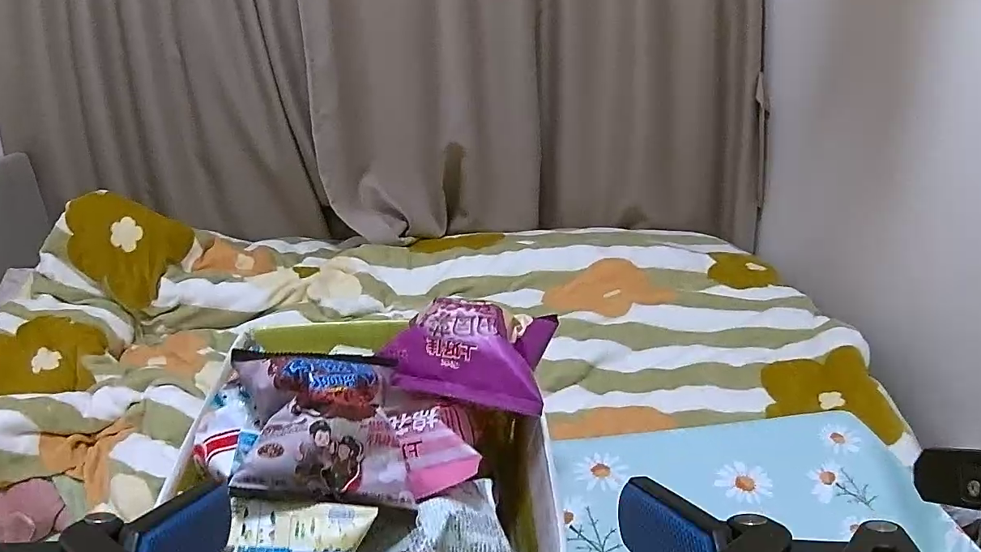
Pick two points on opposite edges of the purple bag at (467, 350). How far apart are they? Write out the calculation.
Actual size ≈ 10.4 cm
Edges: (394, 336), (536, 365)
Apparent size = √((536 − 394)² + (365 − 336)²) = 145 px
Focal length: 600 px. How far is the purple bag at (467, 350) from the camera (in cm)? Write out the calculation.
Distance from the camera = focal length × actual size ÷ apparent size = 600 × 10.4 ÷ 145 = 43.0 cm
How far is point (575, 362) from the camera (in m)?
1.003
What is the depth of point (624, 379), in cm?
98.7
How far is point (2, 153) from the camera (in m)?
1.393
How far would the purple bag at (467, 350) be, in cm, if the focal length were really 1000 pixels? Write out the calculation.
Distance from the camera = focal length × actual size ÷ apparent size = 1000 × 10.4 ÷ 145 = 71.7 cm
